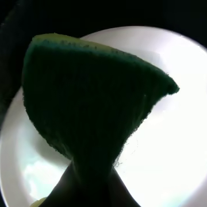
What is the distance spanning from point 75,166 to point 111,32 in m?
0.10

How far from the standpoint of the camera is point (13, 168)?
0.451ft

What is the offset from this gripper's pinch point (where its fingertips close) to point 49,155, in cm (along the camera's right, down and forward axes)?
(-3.4, 0.6, 4.8)

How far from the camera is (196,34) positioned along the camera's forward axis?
0.16m

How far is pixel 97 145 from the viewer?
0.240 ft

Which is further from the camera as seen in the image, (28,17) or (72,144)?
(28,17)

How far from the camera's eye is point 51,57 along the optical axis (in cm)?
7.0

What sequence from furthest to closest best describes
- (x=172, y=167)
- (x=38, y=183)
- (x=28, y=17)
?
(x=172, y=167), (x=38, y=183), (x=28, y=17)

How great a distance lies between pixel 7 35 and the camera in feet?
0.40

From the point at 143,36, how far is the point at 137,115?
0.286 ft

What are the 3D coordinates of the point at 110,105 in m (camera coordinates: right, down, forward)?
(0.003, 0.001, 0.072)

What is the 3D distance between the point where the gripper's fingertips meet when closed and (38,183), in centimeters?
7.3

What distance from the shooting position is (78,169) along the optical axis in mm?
75

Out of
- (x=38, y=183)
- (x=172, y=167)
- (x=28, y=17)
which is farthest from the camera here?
(x=172, y=167)

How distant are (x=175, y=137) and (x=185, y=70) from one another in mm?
59

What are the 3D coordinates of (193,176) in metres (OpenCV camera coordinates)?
(0.084, 0.069, 0.181)

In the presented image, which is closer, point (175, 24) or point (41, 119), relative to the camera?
point (41, 119)

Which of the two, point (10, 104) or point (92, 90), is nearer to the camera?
point (92, 90)

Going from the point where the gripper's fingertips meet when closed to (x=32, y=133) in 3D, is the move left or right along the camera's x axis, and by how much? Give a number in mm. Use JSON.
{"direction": "left", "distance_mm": 46}

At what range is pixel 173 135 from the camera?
0.17 m

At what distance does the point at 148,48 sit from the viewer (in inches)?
5.75

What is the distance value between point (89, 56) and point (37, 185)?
12.3 centimetres

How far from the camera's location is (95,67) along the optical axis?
0.07 meters

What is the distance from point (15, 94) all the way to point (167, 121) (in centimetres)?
12.5

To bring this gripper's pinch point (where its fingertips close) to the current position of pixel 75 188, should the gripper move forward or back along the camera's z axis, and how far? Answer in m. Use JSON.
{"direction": "back", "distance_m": 0.028}

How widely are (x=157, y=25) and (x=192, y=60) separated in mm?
40

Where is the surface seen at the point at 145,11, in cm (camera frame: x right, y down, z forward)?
(3.1, -7.0, 14.4)
